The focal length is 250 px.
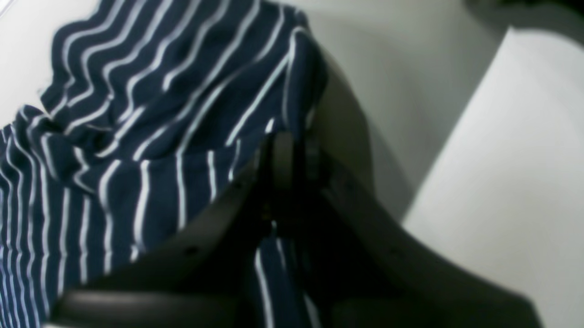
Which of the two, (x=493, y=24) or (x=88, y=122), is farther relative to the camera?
(x=88, y=122)

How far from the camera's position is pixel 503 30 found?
0.393ft

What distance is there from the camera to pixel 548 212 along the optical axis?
0.107 metres

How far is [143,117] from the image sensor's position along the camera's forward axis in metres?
0.166

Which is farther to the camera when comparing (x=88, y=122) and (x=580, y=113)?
(x=88, y=122)

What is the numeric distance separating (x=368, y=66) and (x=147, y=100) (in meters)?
0.142

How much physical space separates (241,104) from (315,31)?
64 mm

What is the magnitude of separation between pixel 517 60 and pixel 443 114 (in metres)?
0.040

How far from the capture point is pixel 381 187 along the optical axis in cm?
13.0

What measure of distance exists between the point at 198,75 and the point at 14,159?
0.194 meters

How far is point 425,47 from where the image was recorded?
130 mm

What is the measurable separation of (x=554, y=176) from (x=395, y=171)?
65 millimetres

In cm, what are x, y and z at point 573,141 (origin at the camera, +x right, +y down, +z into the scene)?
(12.3, -1.0, 10.7)

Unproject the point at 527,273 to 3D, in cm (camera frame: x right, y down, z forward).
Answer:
(10.2, 4.8, 10.8)

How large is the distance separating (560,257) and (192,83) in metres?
0.205

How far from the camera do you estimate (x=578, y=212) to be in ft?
0.341

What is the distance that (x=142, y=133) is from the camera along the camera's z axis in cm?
16.5

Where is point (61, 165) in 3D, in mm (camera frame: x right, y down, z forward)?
(-172, 1, 183)

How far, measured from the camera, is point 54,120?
198mm

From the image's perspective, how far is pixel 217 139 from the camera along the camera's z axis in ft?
0.489
